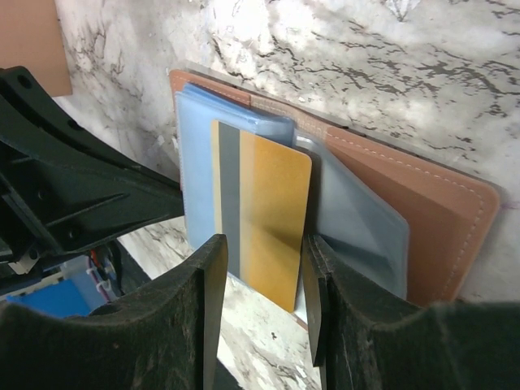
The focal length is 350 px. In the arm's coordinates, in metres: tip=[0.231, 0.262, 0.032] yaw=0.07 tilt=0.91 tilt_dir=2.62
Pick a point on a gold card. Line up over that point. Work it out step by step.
Gold card: pixel (268, 203)
Going straight down, the gripper lands at: (284, 231)
Gap right in the image ≈ -0.008 m
Gap up in the image ≈ 0.012 m
Image right, in the arm's axes = (cos(yaw), sin(yaw)) = (cos(0.07), sin(0.07)) = (0.998, 0.070)
Image up, in the arm's axes = (-sin(yaw), cos(yaw)) = (-0.070, 0.998)
Move = gap right × image right + gap up × image up = -0.008 × (0.998, 0.070) + 0.012 × (-0.070, 0.998) = (-0.009, 0.011) m
Target = tip + move = (0.231, 0.262) + (-0.009, 0.011) = (0.222, 0.273) m
Length of the move = √((-0.009)² + 0.011²) = 0.014 m
Lined up to begin with (within 0.02 m)? 0.014 < 0.02, so yes
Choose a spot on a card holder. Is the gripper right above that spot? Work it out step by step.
Card holder: pixel (439, 219)
Going straight down, the gripper lands at: (284, 231)
Gap right in the image ≈ 0.061 m
Gap up in the image ≈ 0.026 m
Image right, in the arm's axes = (cos(yaw), sin(yaw)) = (cos(0.07), sin(0.07)) = (0.998, 0.070)
Image up, in the arm's axes = (-sin(yaw), cos(yaw)) = (-0.070, 0.998)
Move = gap right × image right + gap up × image up = 0.061 × (0.998, 0.070) + 0.026 × (-0.070, 0.998) = (0.059, 0.030) m
Target = tip + move = (0.231, 0.262) + (0.059, 0.030) = (0.290, 0.292) m
Length of the move = √(0.059² + 0.030²) = 0.066 m
Lined up (within 0.02 m)? 0.066 ≥ 0.02, so no
